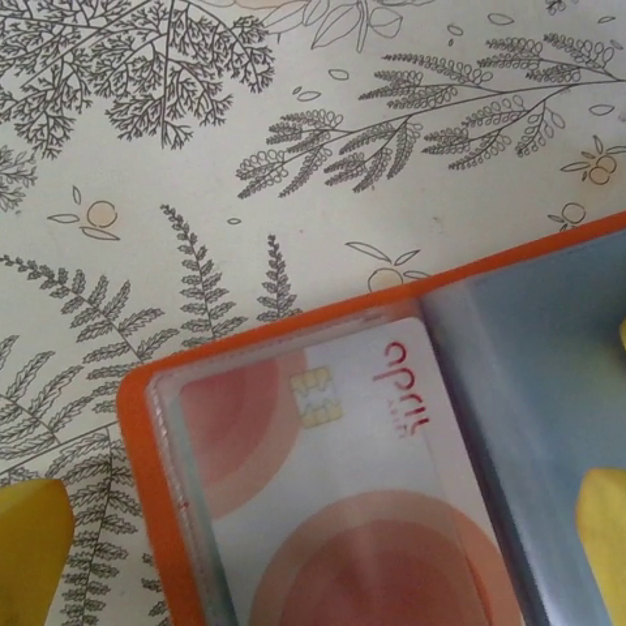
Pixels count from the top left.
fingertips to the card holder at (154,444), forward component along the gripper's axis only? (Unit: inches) 0.6 in
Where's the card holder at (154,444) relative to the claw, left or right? Left
